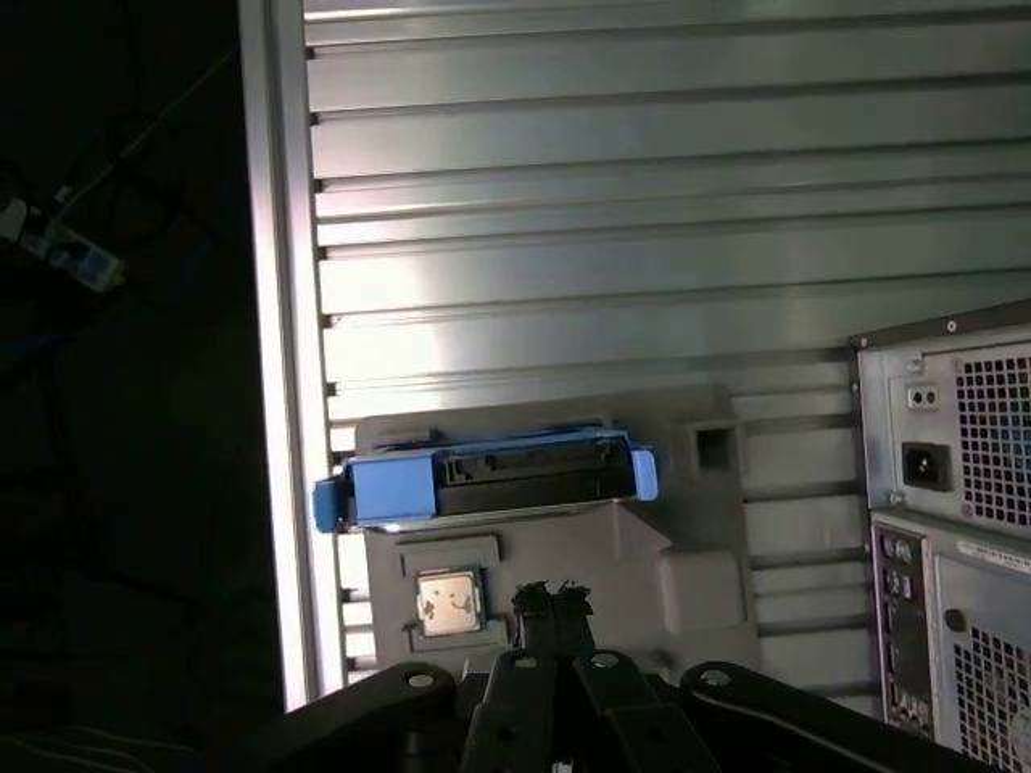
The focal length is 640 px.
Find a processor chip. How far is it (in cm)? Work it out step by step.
Location: (448, 603)
Endpoints: (417, 605), (480, 601)
Span in pixels = √((480 − 417)² + (605 − 601)²) = 63 px
Physical span ≈ 3.4 cm
Distance = focal length × physical span ÷ span in pixels = 640 × 3.4 ÷ 63 = 34.5 cm
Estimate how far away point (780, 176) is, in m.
0.38
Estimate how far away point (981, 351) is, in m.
0.29
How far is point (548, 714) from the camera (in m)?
0.09
